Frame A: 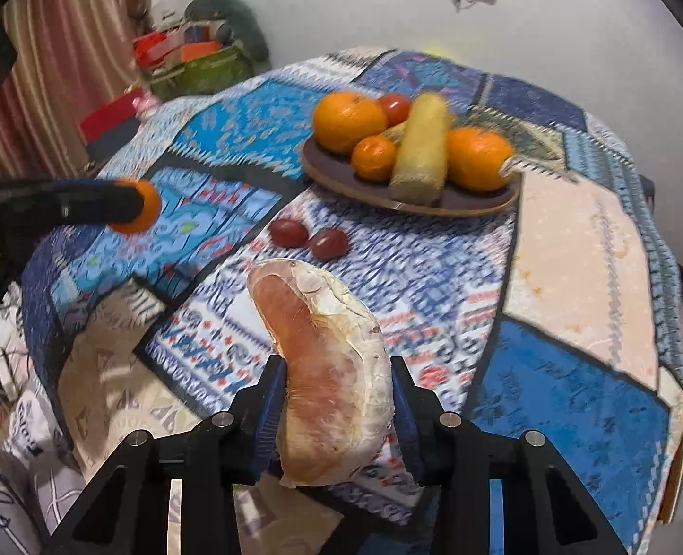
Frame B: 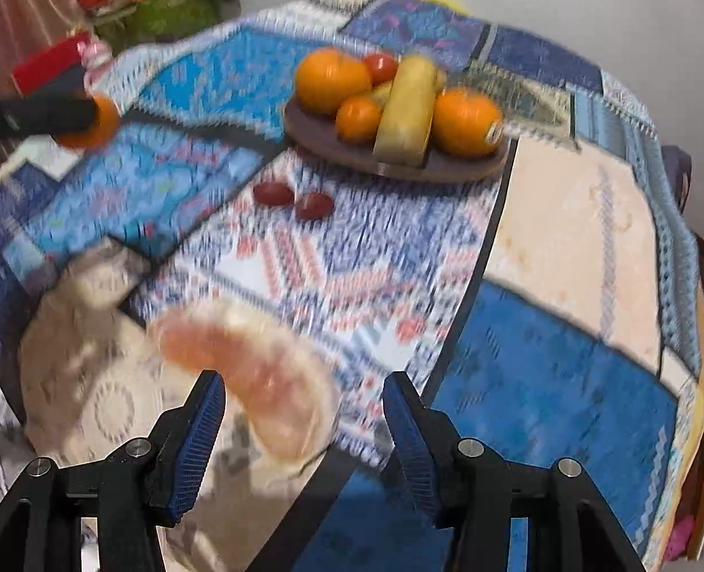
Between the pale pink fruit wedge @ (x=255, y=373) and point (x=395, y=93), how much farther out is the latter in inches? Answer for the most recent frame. 3.2 inches, approximately.
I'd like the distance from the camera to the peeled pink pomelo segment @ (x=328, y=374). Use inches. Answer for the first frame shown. That's 4.0 inches.
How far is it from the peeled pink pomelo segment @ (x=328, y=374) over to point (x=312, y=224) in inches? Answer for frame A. Around 5.1 inches.
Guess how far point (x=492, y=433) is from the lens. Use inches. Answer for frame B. 6.4 inches.
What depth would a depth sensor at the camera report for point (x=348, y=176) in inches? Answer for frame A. It's about 9.1 inches away.
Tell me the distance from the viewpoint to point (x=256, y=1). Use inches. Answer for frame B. Around 46.0 inches.
